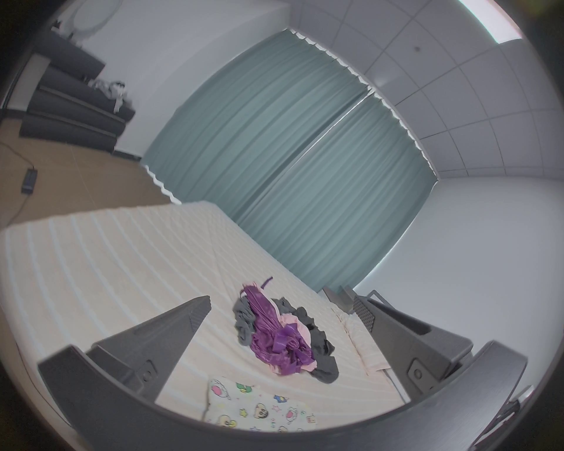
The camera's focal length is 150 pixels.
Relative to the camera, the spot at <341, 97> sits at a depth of 1.46 metres.
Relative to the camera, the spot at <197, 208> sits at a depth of 0.98 metres.
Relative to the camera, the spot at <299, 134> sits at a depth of 1.54 metres.
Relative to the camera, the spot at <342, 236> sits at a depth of 1.77 metres.
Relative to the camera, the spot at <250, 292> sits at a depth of 0.60 metres.
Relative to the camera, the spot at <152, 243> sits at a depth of 0.44 metres.
